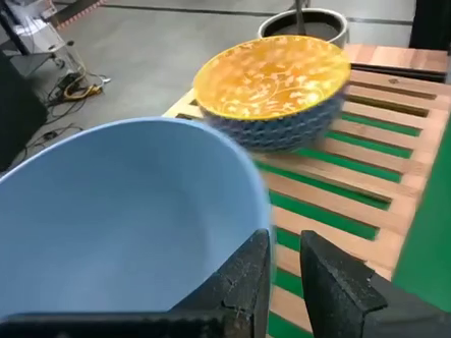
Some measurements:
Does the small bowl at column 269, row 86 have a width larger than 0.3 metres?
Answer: No.
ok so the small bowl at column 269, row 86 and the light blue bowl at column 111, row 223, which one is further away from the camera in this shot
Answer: The small bowl is further away.
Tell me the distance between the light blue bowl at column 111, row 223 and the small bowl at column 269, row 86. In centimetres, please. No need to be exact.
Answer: The distance is about 17 centimetres.
